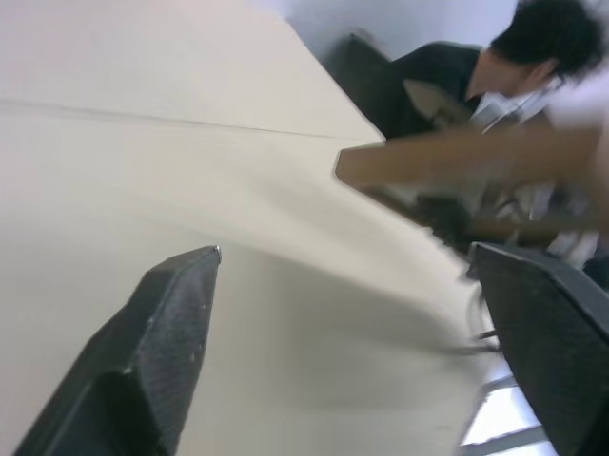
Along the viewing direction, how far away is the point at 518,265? approximately 79 millimeters
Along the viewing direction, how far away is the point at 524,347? approximately 75 millimeters
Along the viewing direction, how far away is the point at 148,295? approximately 68 millimeters
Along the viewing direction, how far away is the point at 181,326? approximately 72 millimeters
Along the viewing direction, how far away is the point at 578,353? approximately 63 millimeters
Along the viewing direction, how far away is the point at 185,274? approximately 76 millimeters
